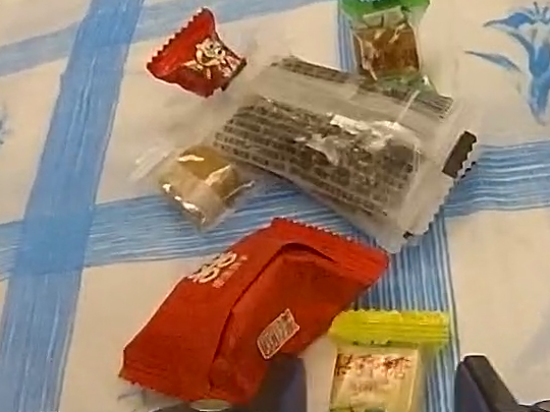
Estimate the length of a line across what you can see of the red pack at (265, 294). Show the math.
Actual span ≈ 6.6 cm
Edge pixels: (155, 393), (334, 233)
Span in the image = √((334 − 155)² + (393 − 233)²) = 240 px
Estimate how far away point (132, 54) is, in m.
0.30
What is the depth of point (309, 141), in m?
0.23
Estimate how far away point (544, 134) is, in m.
0.24
